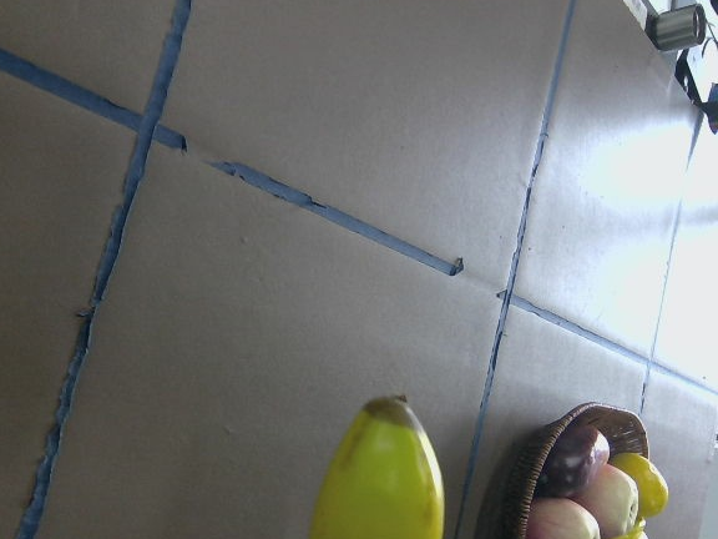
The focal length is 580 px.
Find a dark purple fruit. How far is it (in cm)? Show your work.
Location: (581, 451)
Opposite edges: (547, 496), (596, 430)
Size in pixels = sqrt((596 - 547)^2 + (496 - 430)^2) = 82 px
Actual size: about 8.9 cm
Distance = focal length * actual size / size in pixels = 580 * 8.9 / 82 = 63.0 cm
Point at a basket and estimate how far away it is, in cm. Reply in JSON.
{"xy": [622, 427], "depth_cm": 69.3}
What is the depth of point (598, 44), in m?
0.66
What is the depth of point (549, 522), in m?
0.56
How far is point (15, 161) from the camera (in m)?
0.28
